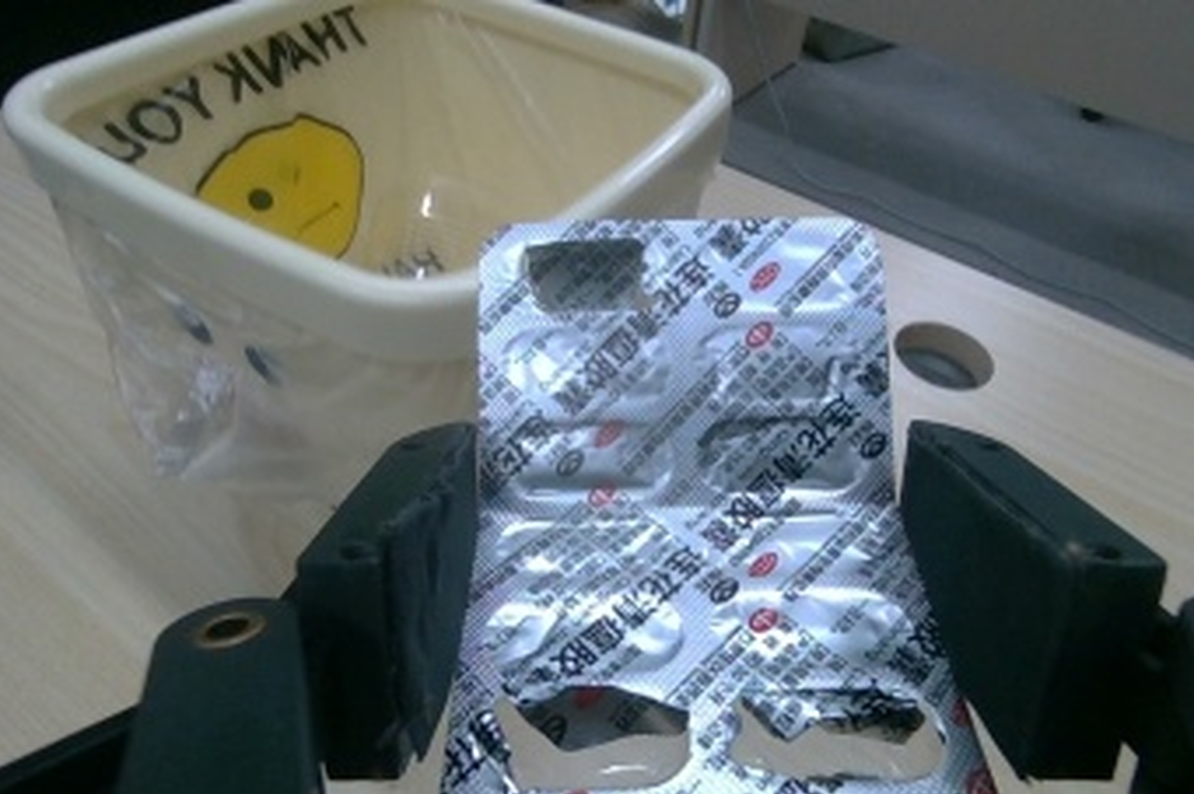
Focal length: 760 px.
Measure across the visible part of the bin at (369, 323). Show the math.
Physical size ≈ 19.4 cm
Edge pixels: (93, 300), (716, 69)
Apparent size = √((716 - 93)² + (300 - 69)²) = 664 px
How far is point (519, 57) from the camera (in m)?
0.28
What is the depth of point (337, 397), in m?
0.18
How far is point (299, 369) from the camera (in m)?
0.18
